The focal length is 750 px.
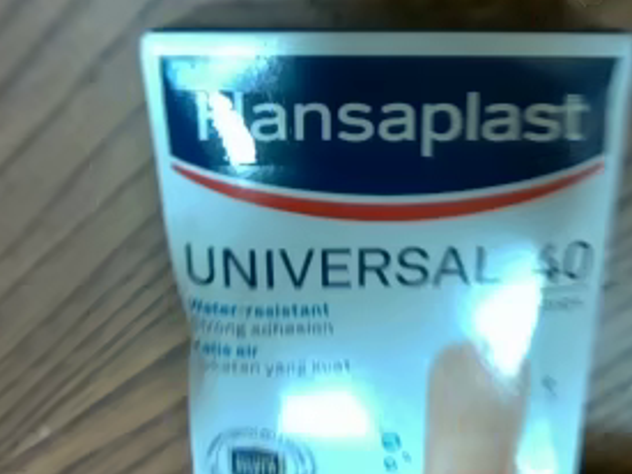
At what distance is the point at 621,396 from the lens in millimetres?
179

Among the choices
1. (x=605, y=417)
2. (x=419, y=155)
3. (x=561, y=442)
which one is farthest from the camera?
(x=605, y=417)

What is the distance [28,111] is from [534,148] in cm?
10.6

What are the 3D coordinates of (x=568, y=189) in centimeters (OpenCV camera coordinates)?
(4.3, -0.8, 12.3)

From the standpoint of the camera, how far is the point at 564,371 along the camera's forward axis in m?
0.136

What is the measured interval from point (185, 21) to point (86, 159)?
0.038 meters

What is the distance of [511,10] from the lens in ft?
0.483

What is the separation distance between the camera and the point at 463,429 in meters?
0.141

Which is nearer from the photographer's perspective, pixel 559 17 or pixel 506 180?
pixel 506 180

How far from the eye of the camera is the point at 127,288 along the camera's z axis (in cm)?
17.7

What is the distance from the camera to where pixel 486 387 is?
13.7 cm

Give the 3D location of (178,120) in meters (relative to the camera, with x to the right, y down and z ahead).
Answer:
(-0.022, -0.018, 0.122)

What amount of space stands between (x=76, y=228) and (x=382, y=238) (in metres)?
0.080

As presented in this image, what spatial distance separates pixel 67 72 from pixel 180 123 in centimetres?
5.0

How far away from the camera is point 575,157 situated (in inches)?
4.76

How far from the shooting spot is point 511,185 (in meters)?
0.122

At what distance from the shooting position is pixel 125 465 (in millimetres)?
197

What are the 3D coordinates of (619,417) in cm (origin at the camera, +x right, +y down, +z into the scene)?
(7.7, 4.6, 18.1)

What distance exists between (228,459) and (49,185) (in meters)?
0.072

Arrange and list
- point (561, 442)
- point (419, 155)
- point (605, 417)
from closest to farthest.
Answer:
point (419, 155) → point (561, 442) → point (605, 417)

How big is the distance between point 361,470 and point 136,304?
0.067m

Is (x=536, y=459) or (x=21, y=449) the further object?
(x=21, y=449)

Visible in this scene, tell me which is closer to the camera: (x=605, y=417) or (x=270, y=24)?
(x=270, y=24)
